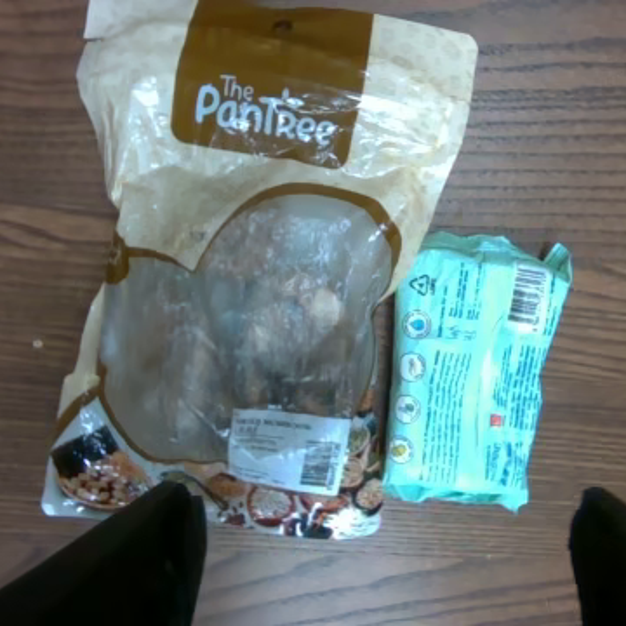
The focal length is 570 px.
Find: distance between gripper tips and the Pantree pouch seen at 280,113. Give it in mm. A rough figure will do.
169 millimeters.

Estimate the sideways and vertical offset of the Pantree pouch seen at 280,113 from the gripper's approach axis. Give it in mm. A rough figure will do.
Left by 38 millimeters, up by 46 millimeters.

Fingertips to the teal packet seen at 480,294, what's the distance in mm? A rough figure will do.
165 millimeters.

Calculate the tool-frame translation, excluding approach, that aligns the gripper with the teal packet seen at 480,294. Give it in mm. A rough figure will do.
Right by 44 millimeters, down by 29 millimeters.

